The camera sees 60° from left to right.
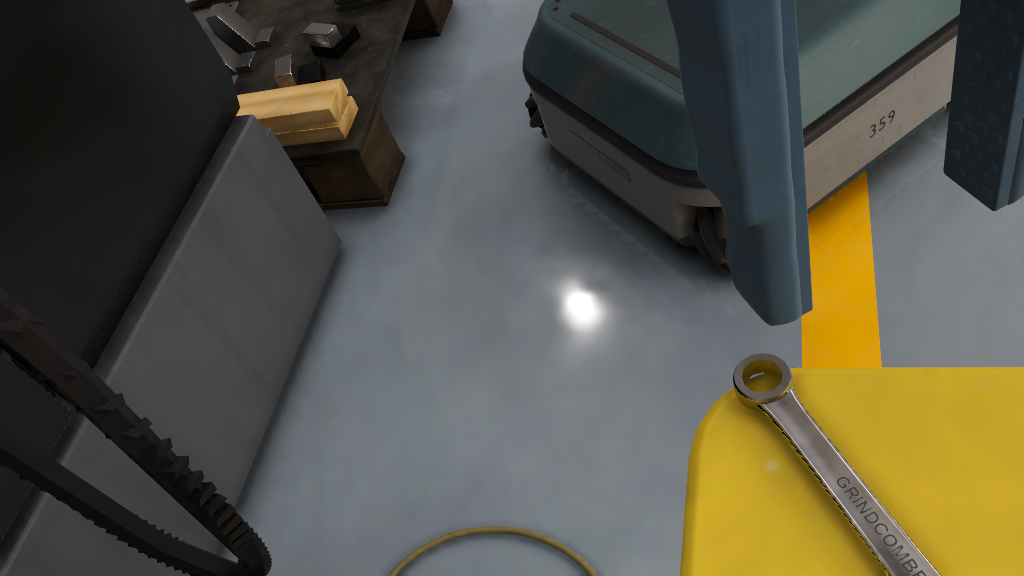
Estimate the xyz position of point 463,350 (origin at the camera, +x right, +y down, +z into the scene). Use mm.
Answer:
(-69, 88, 1249)

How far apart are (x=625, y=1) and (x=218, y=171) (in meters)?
0.60

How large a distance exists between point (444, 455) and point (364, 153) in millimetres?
538

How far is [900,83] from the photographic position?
1.12 metres

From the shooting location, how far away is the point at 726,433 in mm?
329

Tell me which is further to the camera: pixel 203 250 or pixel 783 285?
pixel 203 250

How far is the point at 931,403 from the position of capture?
12.36 inches

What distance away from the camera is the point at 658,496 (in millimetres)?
1026

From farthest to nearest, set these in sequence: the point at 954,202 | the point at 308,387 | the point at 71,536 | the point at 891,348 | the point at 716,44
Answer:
the point at 308,387, the point at 954,202, the point at 891,348, the point at 71,536, the point at 716,44

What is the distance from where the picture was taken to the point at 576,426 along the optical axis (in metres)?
1.12

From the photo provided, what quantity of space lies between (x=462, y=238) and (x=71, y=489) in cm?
78.2

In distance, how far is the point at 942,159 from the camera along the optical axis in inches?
48.19

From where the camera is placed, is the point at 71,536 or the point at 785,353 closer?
the point at 71,536

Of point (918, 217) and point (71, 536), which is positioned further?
point (918, 217)

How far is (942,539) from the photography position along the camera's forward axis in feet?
0.93

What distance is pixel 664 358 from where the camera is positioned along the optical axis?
114.5 cm

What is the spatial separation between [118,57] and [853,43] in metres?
0.87

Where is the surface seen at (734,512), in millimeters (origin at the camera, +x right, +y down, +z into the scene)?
(78, 79, 309)

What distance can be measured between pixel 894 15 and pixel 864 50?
61mm

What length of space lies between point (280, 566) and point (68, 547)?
0.27 metres

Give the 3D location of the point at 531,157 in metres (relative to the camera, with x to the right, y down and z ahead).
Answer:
(0.033, -0.218, 1.474)

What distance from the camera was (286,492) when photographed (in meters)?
1.18

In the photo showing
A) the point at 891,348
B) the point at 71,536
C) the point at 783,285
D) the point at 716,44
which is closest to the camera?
the point at 716,44
